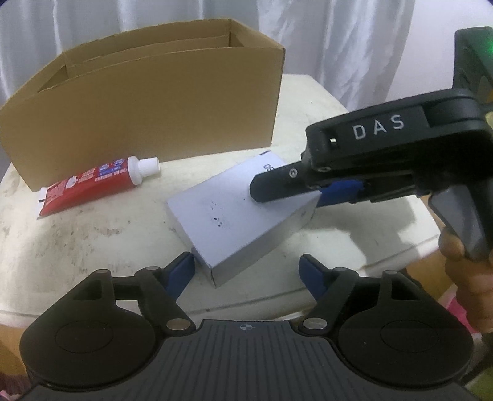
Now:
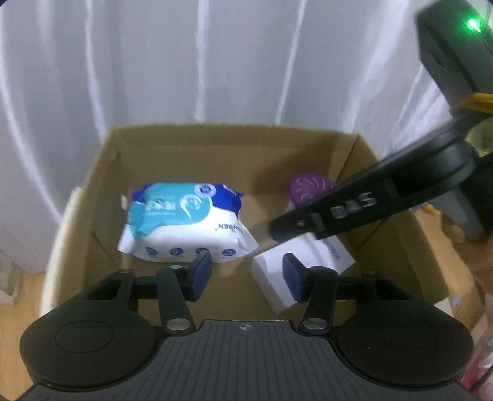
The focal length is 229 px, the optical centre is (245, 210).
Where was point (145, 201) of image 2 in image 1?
hidden
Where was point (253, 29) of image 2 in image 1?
out of view
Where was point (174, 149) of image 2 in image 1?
[98, 54]
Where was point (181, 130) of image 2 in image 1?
[101, 40]
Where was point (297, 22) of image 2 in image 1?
out of view
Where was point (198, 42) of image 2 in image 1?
out of view
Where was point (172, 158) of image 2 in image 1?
[97, 60]
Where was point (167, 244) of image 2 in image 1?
hidden
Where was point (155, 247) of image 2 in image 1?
hidden
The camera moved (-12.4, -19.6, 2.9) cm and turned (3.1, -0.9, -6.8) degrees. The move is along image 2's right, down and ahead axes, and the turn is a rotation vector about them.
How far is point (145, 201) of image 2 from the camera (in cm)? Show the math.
Same point in image 1: hidden, so can't triangulate
Estimated depth: about 21.6 cm
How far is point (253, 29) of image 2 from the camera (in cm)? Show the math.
Same point in image 1: out of view, so can't triangulate
Estimated depth: about 25.7 cm
